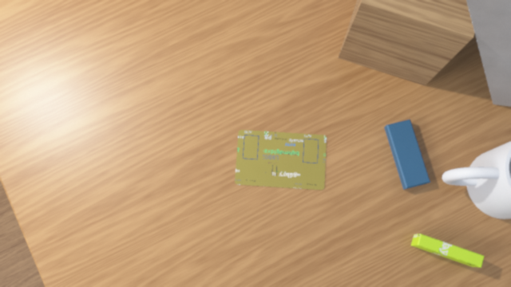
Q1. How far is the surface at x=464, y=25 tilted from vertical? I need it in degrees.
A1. 90

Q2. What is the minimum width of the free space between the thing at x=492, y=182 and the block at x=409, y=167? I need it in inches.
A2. 0.6

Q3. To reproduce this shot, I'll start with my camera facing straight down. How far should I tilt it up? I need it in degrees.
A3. 12

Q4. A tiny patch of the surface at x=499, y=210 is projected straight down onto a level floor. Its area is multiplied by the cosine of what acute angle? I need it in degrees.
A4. 90

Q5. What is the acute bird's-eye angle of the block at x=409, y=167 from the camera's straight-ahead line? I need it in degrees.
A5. 13

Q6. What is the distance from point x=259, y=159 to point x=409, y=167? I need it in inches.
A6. 5.6

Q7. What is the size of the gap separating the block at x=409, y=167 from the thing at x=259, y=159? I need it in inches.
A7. 2.3

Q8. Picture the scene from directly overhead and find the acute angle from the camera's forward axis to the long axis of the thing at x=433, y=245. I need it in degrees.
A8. 70

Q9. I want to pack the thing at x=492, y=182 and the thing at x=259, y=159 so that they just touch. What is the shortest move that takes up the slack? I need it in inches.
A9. 4.2

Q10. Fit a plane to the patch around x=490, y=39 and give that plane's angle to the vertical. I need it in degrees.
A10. 0

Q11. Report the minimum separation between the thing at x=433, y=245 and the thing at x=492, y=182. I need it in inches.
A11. 1.6

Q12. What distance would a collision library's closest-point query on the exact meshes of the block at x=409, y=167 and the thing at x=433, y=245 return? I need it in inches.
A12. 1.7

